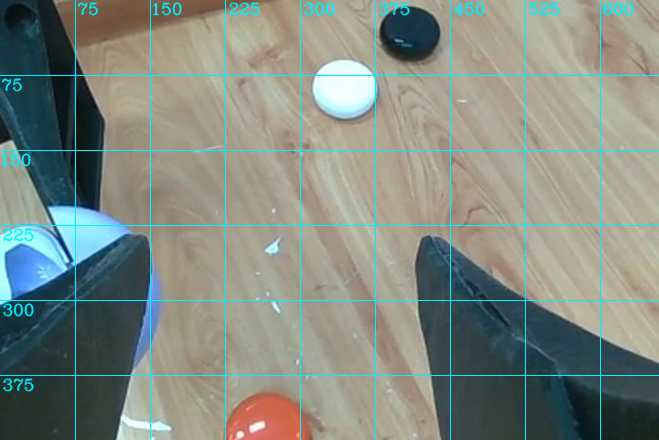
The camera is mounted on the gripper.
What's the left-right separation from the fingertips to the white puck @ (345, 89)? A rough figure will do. 3 cm to the right.
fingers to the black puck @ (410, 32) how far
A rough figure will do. 40 cm in a straight line.
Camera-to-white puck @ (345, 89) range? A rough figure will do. Roughly 49 cm.
